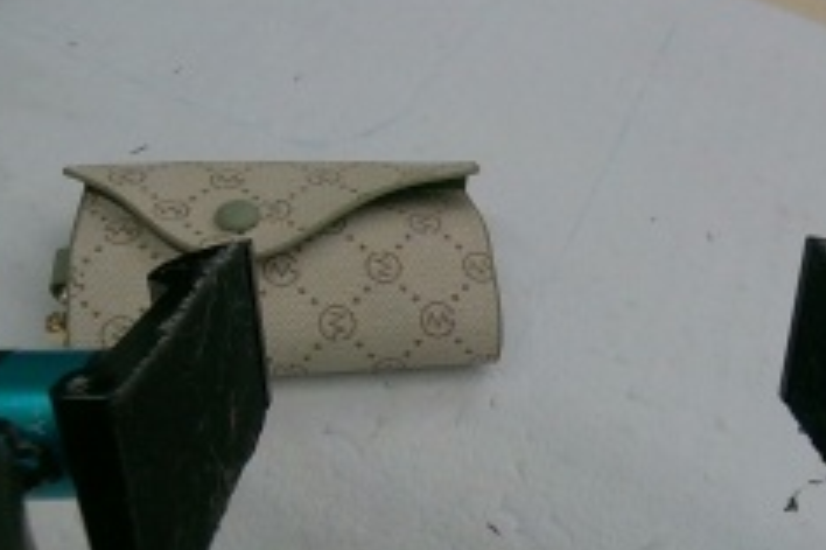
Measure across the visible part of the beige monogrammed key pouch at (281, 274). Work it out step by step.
Physical size ≈ 5.5 cm
Endpoints: (281, 162), (281, 373)
Apparent size = 373 - 162 = 211 px
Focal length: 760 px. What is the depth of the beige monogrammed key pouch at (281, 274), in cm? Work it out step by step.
Depth = focal length * physical size / apparent size = 760 * 5.5 / 211 = 19.8 cm
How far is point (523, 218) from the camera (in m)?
0.237
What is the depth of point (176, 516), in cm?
8.1
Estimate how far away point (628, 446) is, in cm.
19.2
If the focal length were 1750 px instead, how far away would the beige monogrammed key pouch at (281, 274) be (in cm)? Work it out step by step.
Depth = focal length * physical size / apparent size = 1750 * 5.5 / 211 = 45.6 cm
